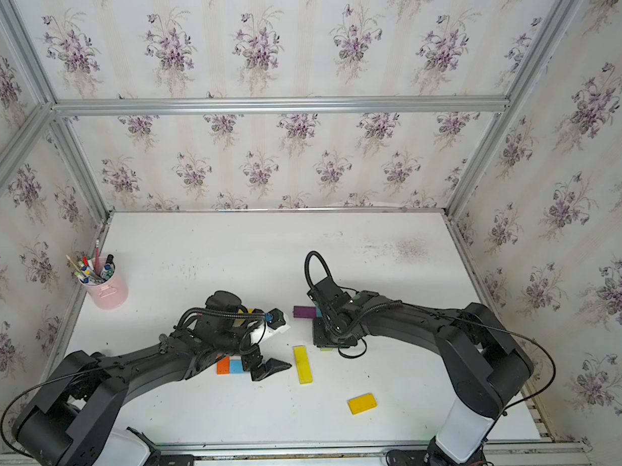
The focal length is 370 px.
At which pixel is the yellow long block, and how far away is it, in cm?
(304, 371), 88.4 cm
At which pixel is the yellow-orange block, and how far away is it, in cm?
(362, 403), 83.9 cm
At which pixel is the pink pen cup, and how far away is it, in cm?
(111, 294), 94.8 cm
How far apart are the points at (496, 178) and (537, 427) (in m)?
0.655
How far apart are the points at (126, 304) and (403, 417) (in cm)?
75.4
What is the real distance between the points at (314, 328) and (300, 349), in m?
0.108
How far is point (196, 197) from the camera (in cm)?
123.7
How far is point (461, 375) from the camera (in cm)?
49.0
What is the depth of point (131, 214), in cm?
125.5
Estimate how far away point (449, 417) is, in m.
0.597
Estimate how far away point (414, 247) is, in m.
1.147
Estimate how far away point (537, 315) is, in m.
0.920
